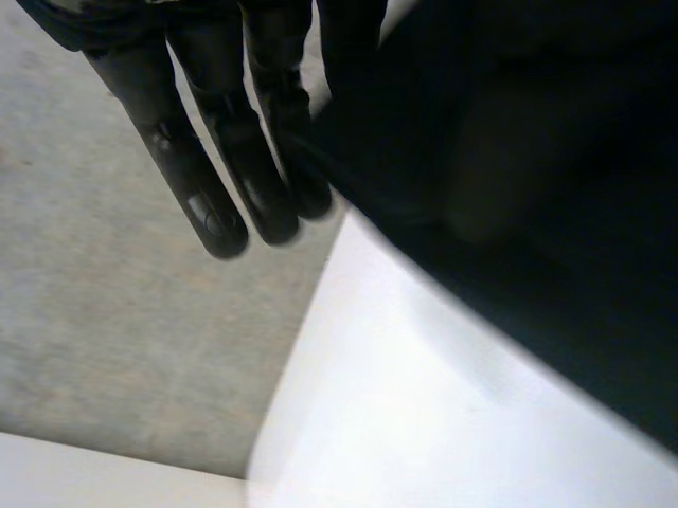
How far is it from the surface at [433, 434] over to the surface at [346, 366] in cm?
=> Around 15.0 centimeters
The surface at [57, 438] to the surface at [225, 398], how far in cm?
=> Around 21.3 centimeters
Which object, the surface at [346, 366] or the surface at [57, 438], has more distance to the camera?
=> The surface at [57, 438]
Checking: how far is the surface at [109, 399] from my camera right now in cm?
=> Around 54.1 centimeters
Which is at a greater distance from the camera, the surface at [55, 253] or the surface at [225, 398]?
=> The surface at [225, 398]
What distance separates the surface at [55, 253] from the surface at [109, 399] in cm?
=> Around 20.1 centimeters
